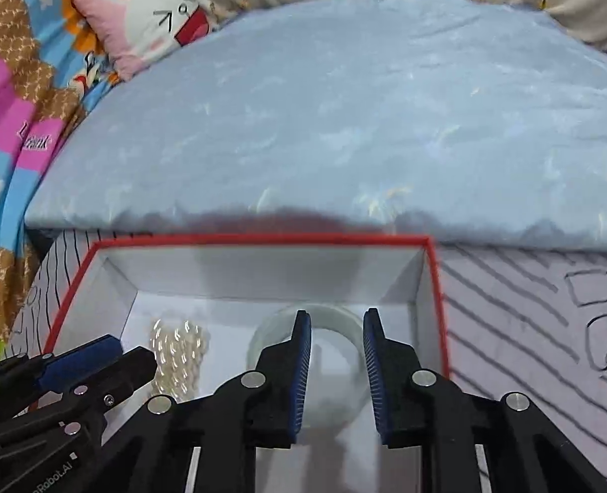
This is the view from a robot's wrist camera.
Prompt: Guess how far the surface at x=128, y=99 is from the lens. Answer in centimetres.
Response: 48.9 centimetres.

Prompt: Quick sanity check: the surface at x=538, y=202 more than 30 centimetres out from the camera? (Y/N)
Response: N.

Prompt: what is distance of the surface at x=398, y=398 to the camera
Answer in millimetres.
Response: 72 millimetres.

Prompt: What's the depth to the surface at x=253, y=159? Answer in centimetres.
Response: 25.8 centimetres.

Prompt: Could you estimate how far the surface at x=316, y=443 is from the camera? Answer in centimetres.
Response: 14.7 centimetres.

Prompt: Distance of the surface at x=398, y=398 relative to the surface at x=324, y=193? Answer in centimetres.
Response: 16.5 centimetres.

